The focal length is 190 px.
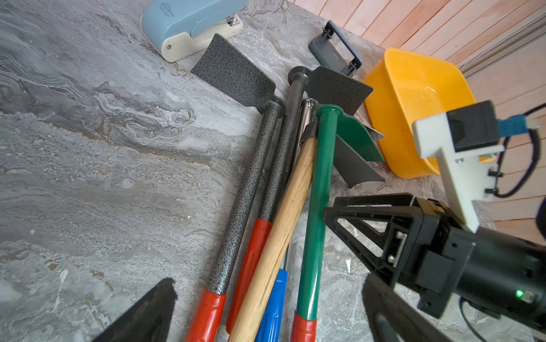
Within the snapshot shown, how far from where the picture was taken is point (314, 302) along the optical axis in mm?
197

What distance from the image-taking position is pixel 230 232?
0.666 ft

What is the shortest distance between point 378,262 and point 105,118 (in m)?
0.302

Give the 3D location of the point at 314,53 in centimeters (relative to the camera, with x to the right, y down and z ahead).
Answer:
(9.1, -22.3, 37.9)

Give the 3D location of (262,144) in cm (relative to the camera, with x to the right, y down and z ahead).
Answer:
(-0.7, -3.6, 24.3)

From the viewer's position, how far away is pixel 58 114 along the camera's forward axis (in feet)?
0.630

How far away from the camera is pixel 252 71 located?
8.84 inches

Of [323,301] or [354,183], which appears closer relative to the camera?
[323,301]

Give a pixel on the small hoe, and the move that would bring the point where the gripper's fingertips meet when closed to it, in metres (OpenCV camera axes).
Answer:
[318,192], offset (0.057, -0.031, 0.122)

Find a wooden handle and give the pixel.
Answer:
(283,221)

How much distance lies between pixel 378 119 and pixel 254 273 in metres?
0.350

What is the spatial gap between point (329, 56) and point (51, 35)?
40.8 centimetres

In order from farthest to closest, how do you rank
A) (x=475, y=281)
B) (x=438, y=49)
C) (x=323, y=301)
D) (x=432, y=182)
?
(x=438, y=49) > (x=432, y=182) > (x=323, y=301) > (x=475, y=281)

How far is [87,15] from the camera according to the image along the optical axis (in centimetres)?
22.9

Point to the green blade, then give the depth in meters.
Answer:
(358, 138), 0.283 meters

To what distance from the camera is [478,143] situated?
0.134 m

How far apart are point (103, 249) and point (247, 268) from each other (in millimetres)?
137

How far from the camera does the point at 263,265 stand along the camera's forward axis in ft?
0.629

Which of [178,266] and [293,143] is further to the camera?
[293,143]

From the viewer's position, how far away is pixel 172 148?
22.7 cm
